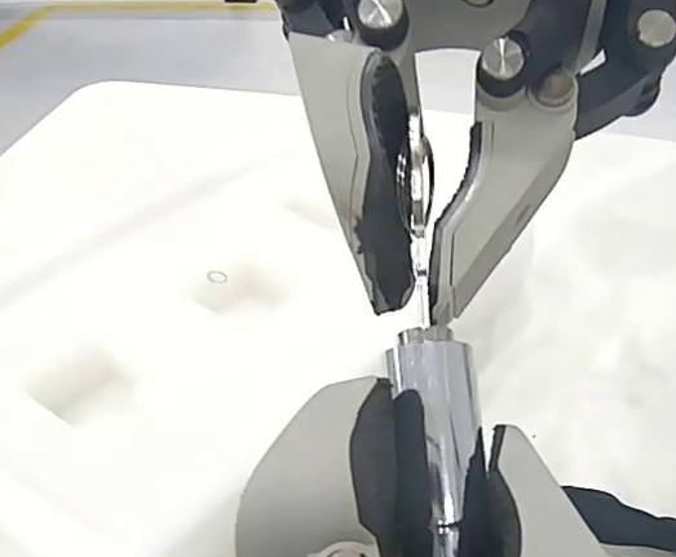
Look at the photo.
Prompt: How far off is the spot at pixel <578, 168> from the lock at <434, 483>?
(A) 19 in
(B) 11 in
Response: A

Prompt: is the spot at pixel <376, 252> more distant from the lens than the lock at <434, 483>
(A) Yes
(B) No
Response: A

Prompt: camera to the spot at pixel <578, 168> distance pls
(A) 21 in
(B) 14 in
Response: A

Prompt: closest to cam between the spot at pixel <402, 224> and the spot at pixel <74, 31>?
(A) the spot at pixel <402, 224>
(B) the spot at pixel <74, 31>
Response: A

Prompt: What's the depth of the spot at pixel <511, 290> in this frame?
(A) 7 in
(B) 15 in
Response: B

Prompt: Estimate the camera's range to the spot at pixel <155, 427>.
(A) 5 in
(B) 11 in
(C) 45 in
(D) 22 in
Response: B

